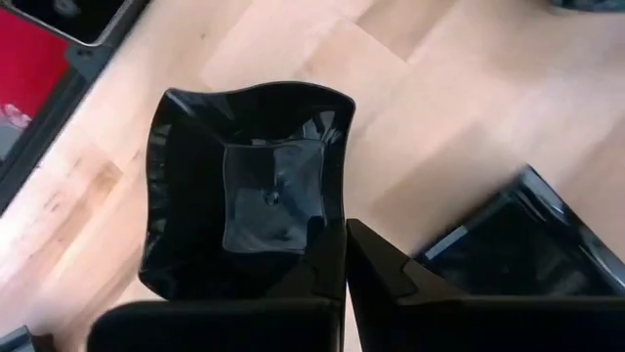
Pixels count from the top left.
How far is the point at 400,160 from me, looking through this camera, in centimeters?
14.5 centimeters

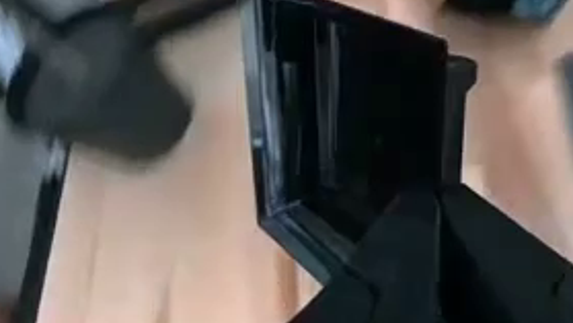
How far is the point at 380,229 from me, looking through this camera, in centimeters?
8.5 centimeters

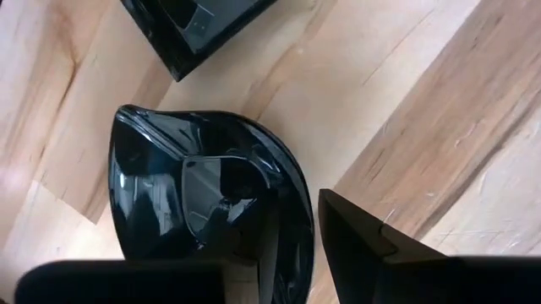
How far is the point at 458,83 from me, looking through this camera, in centimeters?
10.6 centimeters

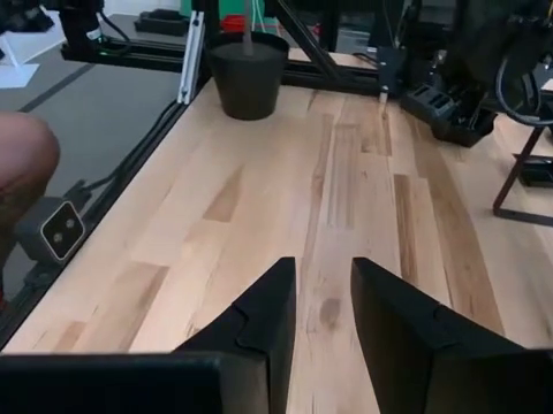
How far is the point at 410,122 from me, looking through this camera, in centimeters?
58.4 centimeters

